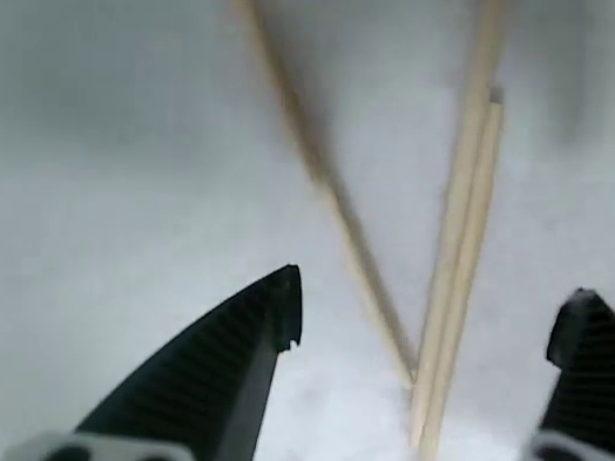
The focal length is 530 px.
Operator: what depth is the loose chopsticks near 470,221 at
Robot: Close to 14.8 cm.
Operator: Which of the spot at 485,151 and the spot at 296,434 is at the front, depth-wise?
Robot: It's the spot at 485,151.
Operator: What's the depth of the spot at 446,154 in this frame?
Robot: Estimated at 14.0 cm.
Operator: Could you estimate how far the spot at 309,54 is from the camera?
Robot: About 13.0 cm from the camera.
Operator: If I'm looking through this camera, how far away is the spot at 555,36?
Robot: Around 12.6 cm.
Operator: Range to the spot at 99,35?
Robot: Around 12.9 cm.
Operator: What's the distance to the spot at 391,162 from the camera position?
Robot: 14.1 cm or so.
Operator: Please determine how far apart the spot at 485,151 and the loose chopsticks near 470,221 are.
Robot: About 2.0 cm apart.
